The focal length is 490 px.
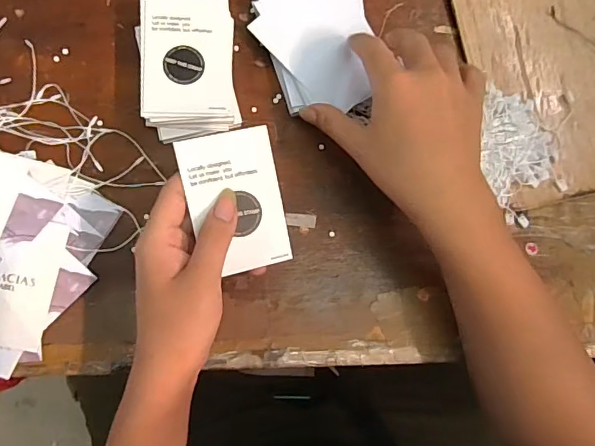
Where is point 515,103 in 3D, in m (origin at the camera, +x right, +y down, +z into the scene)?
(0.176, -0.096, 0.404)

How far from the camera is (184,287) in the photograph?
0.285m

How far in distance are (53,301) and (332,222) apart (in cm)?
21.0

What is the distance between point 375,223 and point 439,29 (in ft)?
0.578

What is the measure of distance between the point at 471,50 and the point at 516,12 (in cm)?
5.3

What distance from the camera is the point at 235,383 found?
1.858 feet

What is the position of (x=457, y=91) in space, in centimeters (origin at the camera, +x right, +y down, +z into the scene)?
(10.5, -8.6, 32.6)

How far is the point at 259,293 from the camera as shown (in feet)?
1.192

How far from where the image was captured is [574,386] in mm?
319

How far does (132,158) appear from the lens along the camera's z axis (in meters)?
0.364

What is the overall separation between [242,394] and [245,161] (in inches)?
13.72

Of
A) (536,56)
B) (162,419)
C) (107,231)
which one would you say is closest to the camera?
(162,419)

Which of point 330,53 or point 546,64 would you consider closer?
point 330,53

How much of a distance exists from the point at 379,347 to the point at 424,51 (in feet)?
0.700

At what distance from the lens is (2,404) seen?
95.1 cm

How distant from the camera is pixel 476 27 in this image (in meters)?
0.417

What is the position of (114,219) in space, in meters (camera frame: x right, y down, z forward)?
(-0.135, -0.002, 0.355)

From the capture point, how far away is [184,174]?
0.303 meters

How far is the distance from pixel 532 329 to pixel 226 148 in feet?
0.743

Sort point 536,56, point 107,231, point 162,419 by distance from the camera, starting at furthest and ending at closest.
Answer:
point 536,56 > point 107,231 > point 162,419

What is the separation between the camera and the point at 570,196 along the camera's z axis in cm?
40.2

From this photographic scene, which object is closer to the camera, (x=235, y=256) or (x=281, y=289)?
(x=235, y=256)
